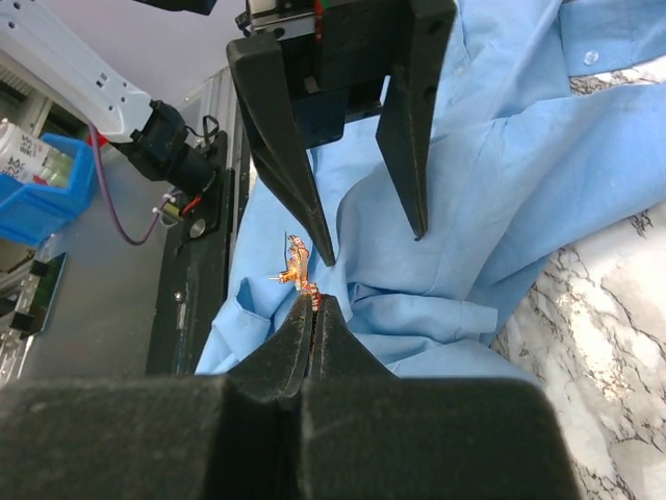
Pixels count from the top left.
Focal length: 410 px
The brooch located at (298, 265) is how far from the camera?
~0.156 m
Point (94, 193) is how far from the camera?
~0.854 m
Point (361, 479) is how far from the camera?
~0.029 m
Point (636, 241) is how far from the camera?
~0.289 m
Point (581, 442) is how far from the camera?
~0.257 m
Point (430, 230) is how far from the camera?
~0.257 m
